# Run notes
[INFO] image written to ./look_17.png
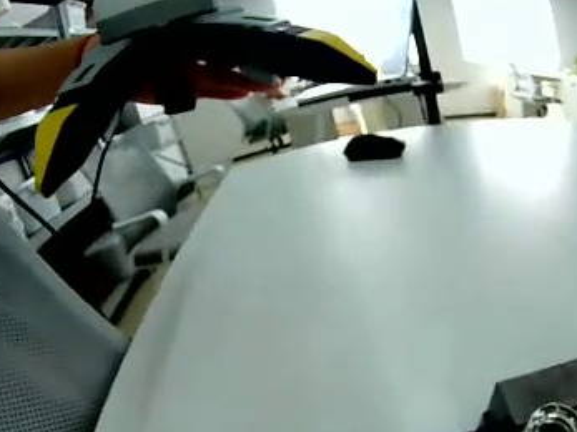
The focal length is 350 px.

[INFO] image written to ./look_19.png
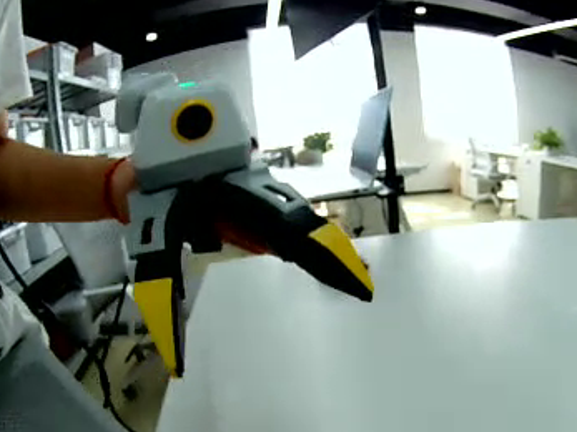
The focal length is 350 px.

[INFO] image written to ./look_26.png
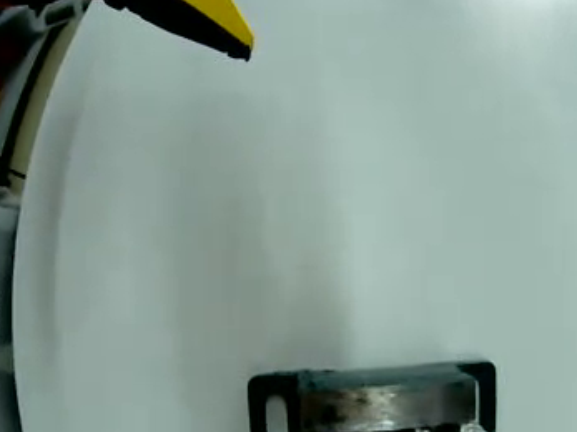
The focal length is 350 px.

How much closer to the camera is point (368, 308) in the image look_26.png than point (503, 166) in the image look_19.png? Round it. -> 146 inches
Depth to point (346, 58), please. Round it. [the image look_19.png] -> 164 inches
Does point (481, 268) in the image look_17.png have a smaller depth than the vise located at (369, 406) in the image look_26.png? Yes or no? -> no
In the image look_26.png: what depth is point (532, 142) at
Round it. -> 8 inches
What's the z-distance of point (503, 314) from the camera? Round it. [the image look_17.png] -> 7 inches
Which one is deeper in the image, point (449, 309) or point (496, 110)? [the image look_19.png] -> point (496, 110)
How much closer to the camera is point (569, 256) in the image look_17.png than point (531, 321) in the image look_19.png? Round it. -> 7 inches
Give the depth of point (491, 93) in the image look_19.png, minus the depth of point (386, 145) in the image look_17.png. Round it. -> 153 inches
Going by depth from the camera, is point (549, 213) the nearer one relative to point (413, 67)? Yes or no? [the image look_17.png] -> yes
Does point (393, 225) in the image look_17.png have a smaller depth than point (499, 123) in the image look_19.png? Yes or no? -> yes
